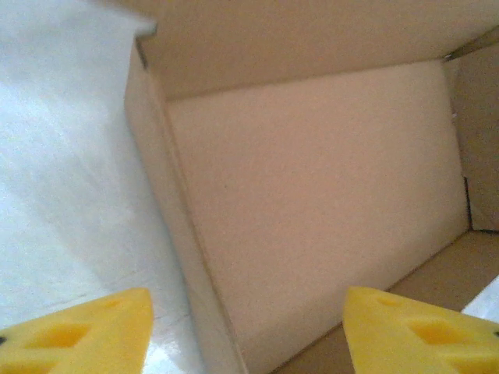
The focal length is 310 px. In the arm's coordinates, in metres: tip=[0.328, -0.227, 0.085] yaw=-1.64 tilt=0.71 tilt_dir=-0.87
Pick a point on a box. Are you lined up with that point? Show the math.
Box: at (297, 136)
Going straight down, the gripper lands at: (178, 264)
Offset right in the picture ≈ 0.076 m
Offset up in the picture ≈ 0.067 m
Picture right, in the arm's axes = (cos(yaw), sin(yaw)) = (cos(-1.64), sin(-1.64)) = (-0.069, -0.998)
Picture up, in the arm's axes = (-sin(yaw), cos(yaw)) = (0.998, -0.069)
Move = offset right · picture right + offset up · picture up = 0.076 · (-0.069, -0.998) + 0.067 · (0.998, -0.069) = (0.062, -0.080) m
Goal = tip + move = (0.328, -0.227) + (0.062, -0.080) = (0.390, -0.307) m
Length of the move = √(0.062² + (-0.080)²) = 0.101 m
Lined up (within 0.02 m)? 0.101 ≥ 0.02, so no
